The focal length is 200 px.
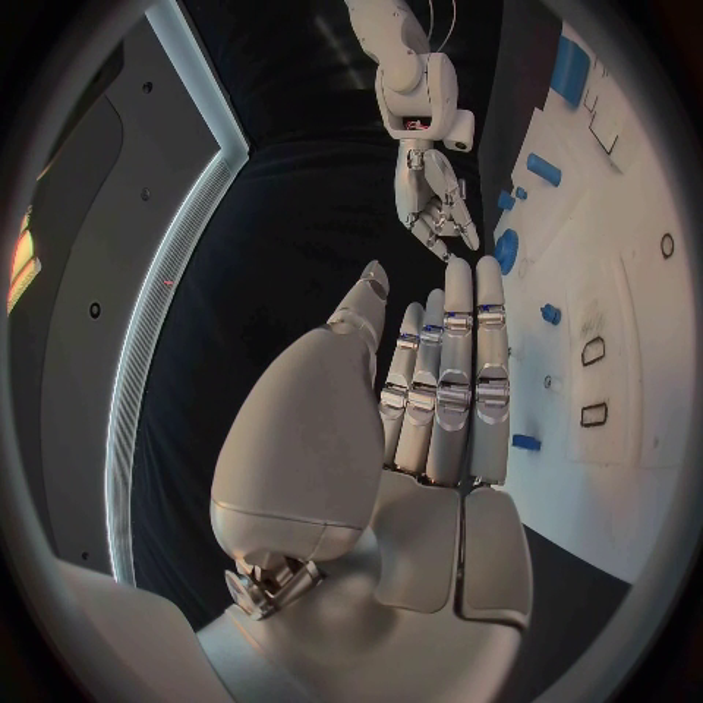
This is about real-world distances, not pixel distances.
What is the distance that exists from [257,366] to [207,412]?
1.081ft

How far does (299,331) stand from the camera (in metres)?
0.692

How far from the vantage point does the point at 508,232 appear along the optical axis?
9.10 inches

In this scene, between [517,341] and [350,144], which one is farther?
[350,144]

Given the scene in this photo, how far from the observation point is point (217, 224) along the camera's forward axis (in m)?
0.915

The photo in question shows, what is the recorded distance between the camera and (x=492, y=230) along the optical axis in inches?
12.10

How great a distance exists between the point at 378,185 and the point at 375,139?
0.893 ft

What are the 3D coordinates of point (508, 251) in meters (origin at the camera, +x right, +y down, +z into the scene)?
(0.224, -0.120, 0.227)

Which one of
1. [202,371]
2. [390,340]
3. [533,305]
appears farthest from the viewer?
[202,371]

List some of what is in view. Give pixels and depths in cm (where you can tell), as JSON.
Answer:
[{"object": "gear", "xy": [507, 249], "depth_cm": 22.9}, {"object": "board", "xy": [615, 469]}]

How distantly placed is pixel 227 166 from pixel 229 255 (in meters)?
0.644

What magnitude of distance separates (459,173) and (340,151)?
56.7 centimetres

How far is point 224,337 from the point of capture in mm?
769

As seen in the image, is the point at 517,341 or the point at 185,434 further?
the point at 185,434

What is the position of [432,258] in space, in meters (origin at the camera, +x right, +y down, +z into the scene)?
(0.267, -0.263, 0.632)

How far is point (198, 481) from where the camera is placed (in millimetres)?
694

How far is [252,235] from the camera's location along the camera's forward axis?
2.687ft

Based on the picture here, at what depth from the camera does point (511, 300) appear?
0.229m
